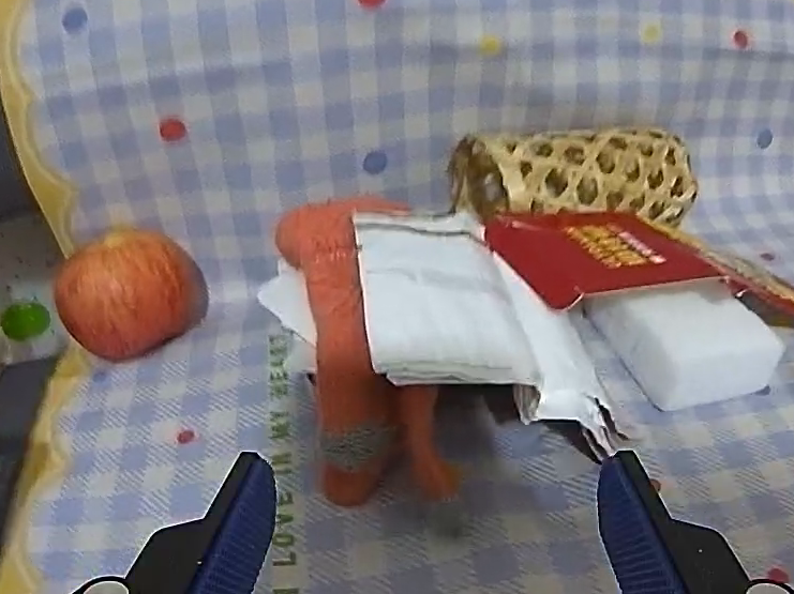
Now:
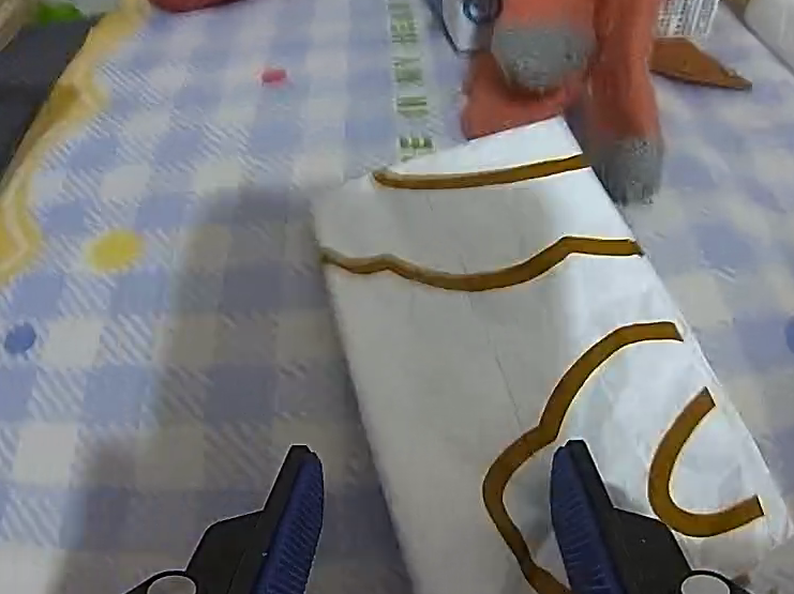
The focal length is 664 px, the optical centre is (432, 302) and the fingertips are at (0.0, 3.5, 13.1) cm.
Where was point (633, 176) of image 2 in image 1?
[437, 520]
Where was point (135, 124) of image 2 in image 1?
[92, 485]
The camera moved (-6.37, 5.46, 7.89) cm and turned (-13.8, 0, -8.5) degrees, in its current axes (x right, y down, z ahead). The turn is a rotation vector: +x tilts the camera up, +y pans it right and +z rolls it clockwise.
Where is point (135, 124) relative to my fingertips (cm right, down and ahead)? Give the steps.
In image 1: (92, 485)
Lens distortion: too large to triangulate
Depth ≈ 20.4 cm
Right of the camera ≈ -10.1 cm
Down from the camera ≈ -6.1 cm
From the fingertips = (right, down, depth) - fingertips = (-10.1, -6.1, 20.4) - (0.0, 3.5, 13.1) = (-10.1, -9.6, 7.3) cm
Between the fingers? no
